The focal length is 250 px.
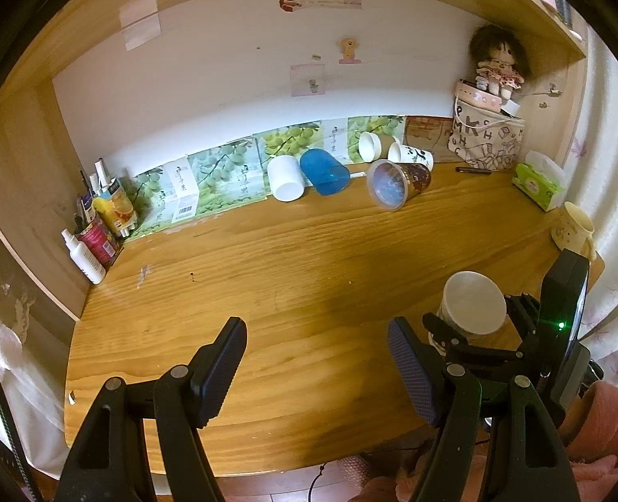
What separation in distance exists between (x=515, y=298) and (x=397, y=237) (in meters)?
0.211

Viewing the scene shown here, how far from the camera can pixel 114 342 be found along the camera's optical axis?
28.1 centimetres

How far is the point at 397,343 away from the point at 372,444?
0.570ft

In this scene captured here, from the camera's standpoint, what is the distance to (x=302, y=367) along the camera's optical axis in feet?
0.829

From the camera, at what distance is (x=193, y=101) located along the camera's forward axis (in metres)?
0.389

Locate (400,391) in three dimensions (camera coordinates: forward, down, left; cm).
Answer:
(21.9, 14.9, -9.6)

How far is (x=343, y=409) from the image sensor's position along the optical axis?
21.5 centimetres

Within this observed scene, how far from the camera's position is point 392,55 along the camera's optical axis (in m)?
0.399

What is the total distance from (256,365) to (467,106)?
69.2 centimetres

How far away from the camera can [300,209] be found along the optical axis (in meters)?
0.443

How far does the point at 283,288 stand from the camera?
0.329 meters

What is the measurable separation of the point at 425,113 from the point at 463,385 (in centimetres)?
65.6

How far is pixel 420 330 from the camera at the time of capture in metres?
0.266

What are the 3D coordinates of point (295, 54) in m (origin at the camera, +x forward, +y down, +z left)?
(0.374, -0.386, 0.029)

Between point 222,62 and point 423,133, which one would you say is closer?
point 222,62

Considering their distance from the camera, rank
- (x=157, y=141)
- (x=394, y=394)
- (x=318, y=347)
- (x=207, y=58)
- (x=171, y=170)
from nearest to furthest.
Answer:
1. (x=394, y=394)
2. (x=318, y=347)
3. (x=207, y=58)
4. (x=157, y=141)
5. (x=171, y=170)

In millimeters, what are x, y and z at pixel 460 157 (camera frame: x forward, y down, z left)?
(553, -260, -413)

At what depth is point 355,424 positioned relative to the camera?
202 millimetres

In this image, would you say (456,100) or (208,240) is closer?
(208,240)

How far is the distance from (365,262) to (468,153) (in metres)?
0.470

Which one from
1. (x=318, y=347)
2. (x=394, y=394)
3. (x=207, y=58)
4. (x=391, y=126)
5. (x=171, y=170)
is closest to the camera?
(x=394, y=394)

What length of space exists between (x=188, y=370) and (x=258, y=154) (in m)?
0.513

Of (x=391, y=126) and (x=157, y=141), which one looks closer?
(x=157, y=141)
